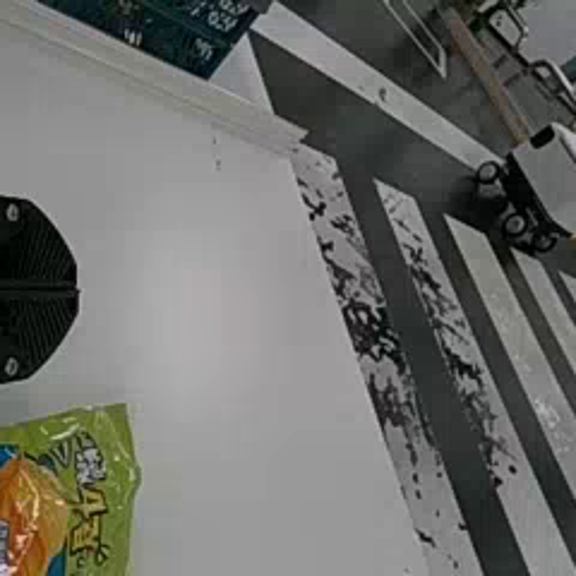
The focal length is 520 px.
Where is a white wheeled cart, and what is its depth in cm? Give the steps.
Location: (560, 190)
Endpoints: (525, 144), (572, 233)
Apparent size = sqrt((572 - 525)^2 + (233 - 144)^2) = 101 px
True size ≈ 76.3 cm
Depth = focal length * true size / apparent size = 520 * 76.3 / 101 = 392.8 cm
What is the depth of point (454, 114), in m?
4.96
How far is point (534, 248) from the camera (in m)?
4.18
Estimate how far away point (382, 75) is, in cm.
405.7
